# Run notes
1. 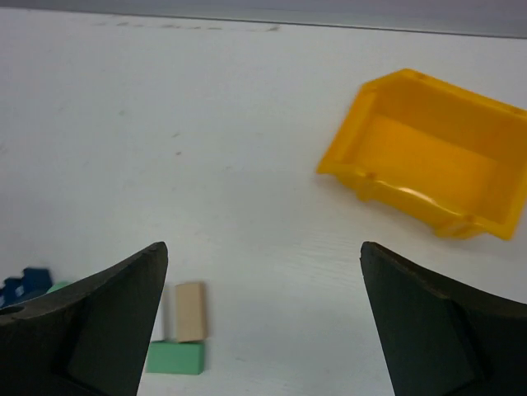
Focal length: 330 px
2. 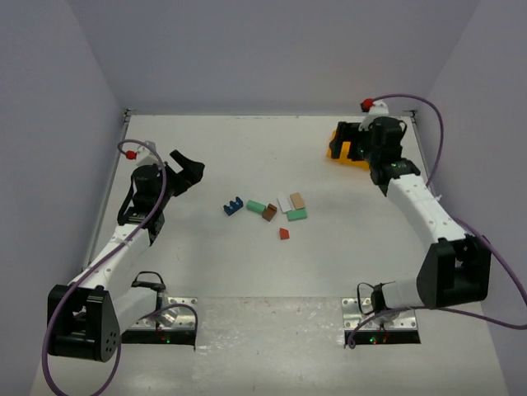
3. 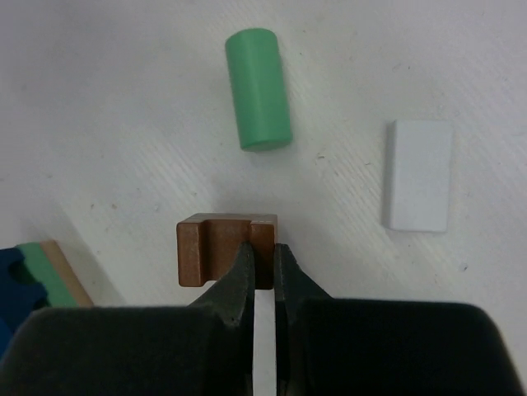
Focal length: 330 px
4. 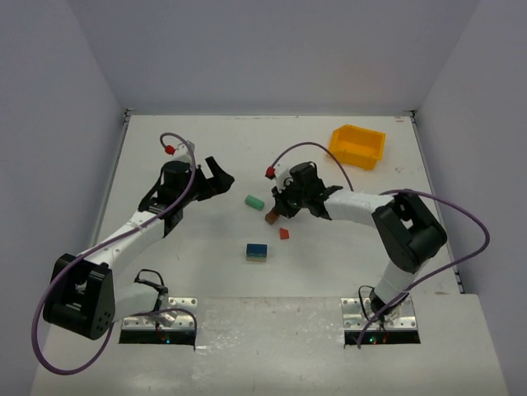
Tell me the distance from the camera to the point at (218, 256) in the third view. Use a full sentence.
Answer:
The point at (218, 256) in the third view has a depth from the camera of 0.15 meters.
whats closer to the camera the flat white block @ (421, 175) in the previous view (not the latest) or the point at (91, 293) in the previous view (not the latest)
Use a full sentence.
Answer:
For the flat white block @ (421, 175) in the previous view (not the latest) versus the point at (91, 293) in the previous view (not the latest), closer to the camera is the flat white block @ (421, 175) in the previous view (not the latest).
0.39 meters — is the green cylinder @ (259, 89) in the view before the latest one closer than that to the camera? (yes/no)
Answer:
yes
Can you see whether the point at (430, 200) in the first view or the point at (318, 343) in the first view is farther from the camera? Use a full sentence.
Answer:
Between the point at (430, 200) in the first view and the point at (318, 343) in the first view, the greater distance from the camera belongs to the point at (318, 343) in the first view.
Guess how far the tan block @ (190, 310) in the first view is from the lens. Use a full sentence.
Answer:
The distance between the lens and the tan block @ (190, 310) in the first view is 0.36 meters.
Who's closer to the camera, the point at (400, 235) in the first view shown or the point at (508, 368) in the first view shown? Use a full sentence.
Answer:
Comparing the point at (400, 235) in the first view shown with the point at (508, 368) in the first view shown, the nearer to the camera is the point at (508, 368) in the first view shown.
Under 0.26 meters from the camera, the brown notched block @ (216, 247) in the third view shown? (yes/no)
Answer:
yes
